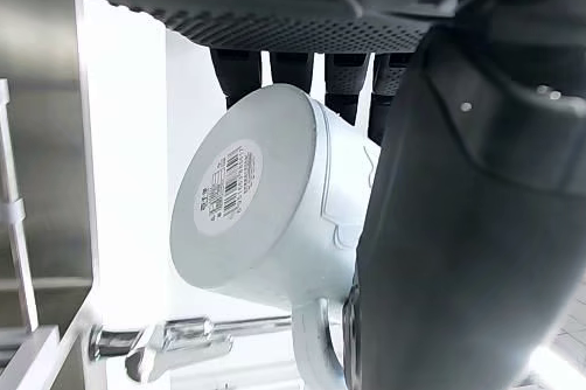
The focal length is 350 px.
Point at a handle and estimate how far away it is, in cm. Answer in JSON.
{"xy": [318, 361], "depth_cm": 9.4}
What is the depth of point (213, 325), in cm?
42.9
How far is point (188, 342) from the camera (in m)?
0.39
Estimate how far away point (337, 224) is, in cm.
9.2
